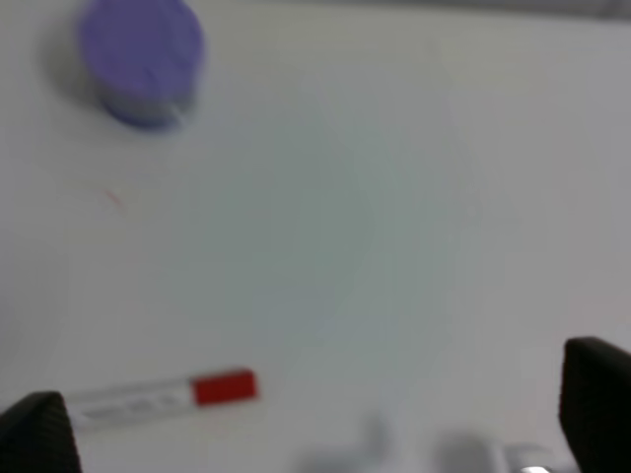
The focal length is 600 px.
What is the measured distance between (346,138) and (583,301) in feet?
0.647

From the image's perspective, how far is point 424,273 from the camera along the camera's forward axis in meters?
0.387

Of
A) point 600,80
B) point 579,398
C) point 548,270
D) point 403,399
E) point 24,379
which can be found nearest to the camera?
point 579,398

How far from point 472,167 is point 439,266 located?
84mm

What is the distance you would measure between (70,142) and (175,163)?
0.196 ft

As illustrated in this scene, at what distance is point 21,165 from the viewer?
340 mm

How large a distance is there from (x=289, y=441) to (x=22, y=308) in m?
0.158

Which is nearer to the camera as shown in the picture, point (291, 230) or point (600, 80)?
point (291, 230)

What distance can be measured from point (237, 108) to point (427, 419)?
227mm

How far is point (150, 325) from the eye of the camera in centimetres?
33.0

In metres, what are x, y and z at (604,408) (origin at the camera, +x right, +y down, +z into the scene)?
(0.049, 0.029, 0.105)

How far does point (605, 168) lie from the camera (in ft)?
1.515

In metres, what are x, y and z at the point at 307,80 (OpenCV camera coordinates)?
(-0.009, -0.110, 0.412)

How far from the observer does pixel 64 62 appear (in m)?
0.367

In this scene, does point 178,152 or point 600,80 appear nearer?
point 178,152

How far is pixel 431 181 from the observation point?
0.413 metres

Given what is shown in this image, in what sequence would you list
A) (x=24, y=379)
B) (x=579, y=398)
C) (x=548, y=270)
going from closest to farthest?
(x=579, y=398) < (x=24, y=379) < (x=548, y=270)

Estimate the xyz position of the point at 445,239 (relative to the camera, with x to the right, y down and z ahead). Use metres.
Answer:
(0.083, 0.000, 0.400)

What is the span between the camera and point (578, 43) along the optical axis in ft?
1.648

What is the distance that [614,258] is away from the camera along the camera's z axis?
434 mm

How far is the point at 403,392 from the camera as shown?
0.355 metres

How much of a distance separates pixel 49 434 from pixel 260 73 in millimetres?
328
